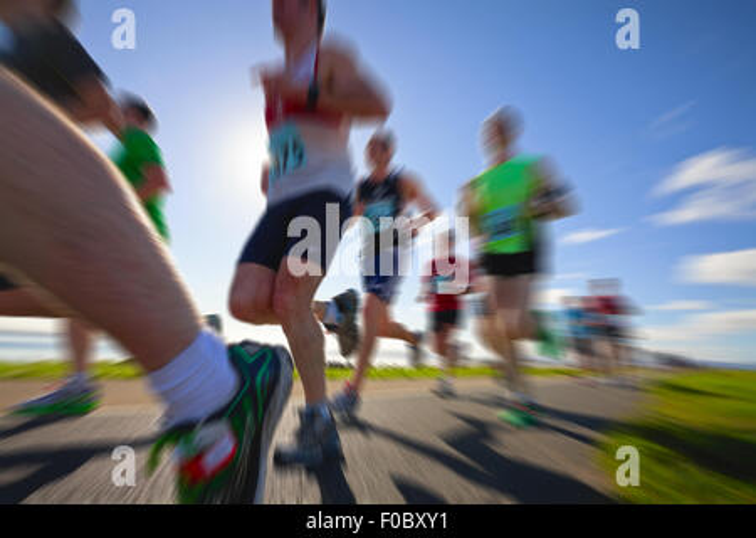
I want to know how far the running shoe at (232, 434) is from the camera. 510 mm
How far is it from the white ankle sock at (197, 382) over to the running shoe at (232, 434)? 83 mm
whats closer to the camera the white ankle sock at (197, 382) or the surface at (22, 234) The surface at (22, 234)
Say the depth of the surface at (113, 232). 408 mm
the surface at (4, 143) further than 600 mm from cam Nope
So how far is the surface at (4, 143) from the surface at (113, 232)? 110 mm
What's the z-distance of the surface at (37, 236) from the camera? 384 mm
Distance between the surface at (22, 234) and the surface at (37, 236) please 11 mm
